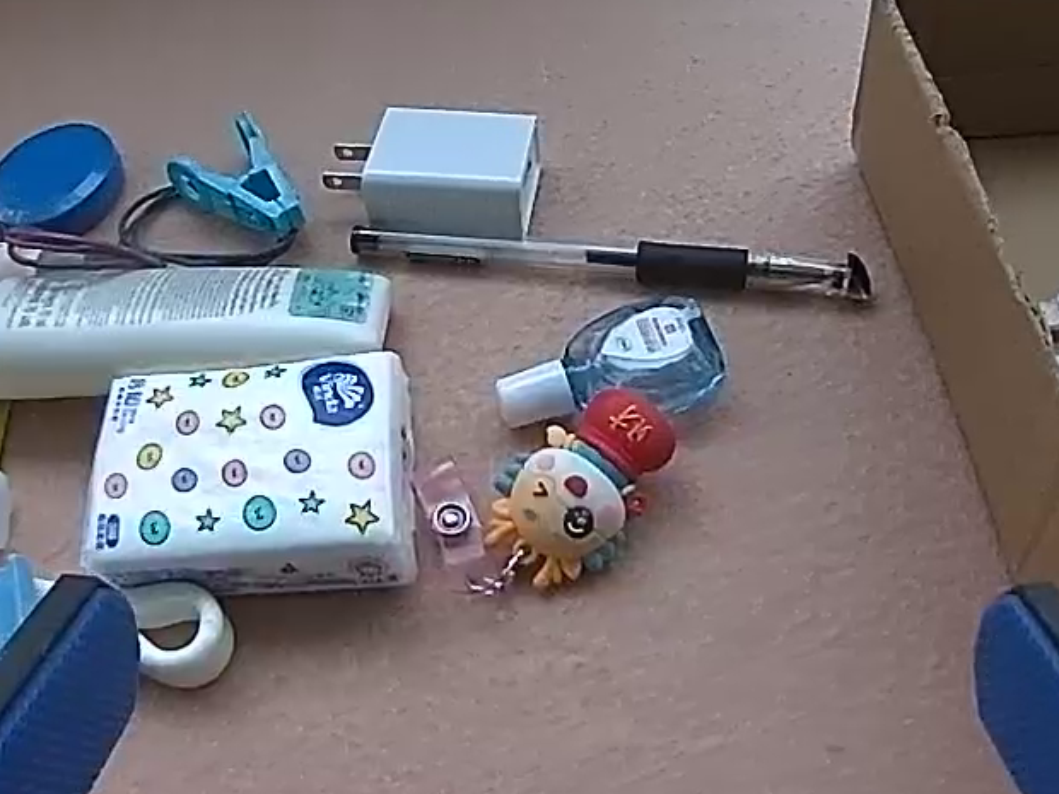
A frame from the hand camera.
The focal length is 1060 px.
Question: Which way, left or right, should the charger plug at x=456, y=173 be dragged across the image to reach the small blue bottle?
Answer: right

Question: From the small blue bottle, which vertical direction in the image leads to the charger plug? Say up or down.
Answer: up

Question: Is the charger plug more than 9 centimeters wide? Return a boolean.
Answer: false

